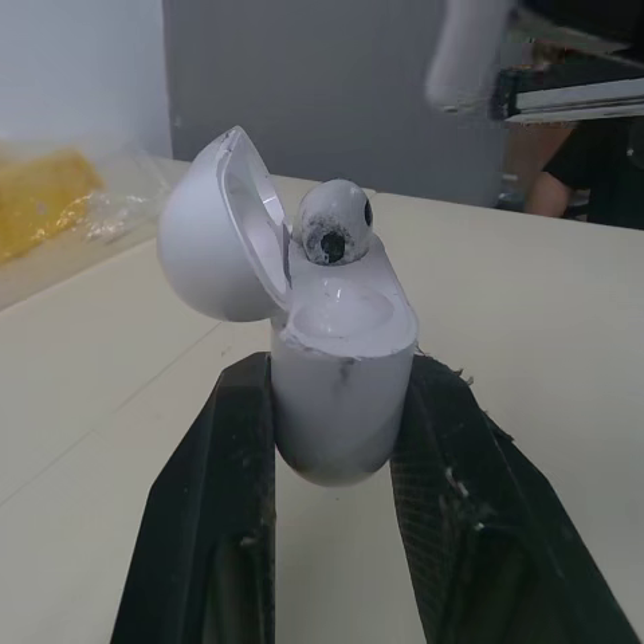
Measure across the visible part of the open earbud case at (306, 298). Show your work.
Actual size ≈ 5.1 cm
Edge pixels: (206, 146), (396, 435)
Apparent size = √((396 - 206)² + (435 - 146)²) = 346 px
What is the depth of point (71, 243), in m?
0.438
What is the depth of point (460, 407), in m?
0.070
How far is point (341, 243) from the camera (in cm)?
7.8
